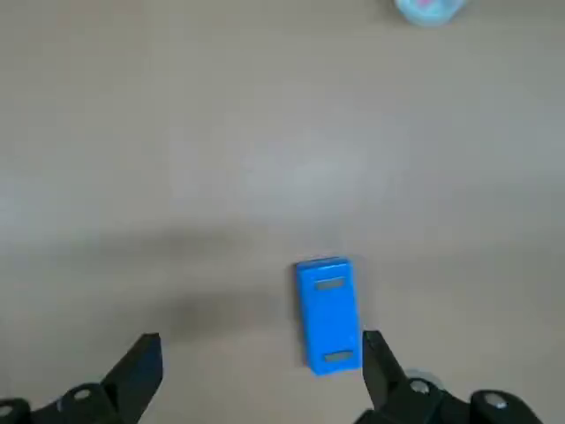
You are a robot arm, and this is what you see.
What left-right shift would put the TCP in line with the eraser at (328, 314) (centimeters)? 5.3 cm right.
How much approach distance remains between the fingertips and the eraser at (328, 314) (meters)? 0.177 m.
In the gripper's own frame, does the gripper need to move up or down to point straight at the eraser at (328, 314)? Down.
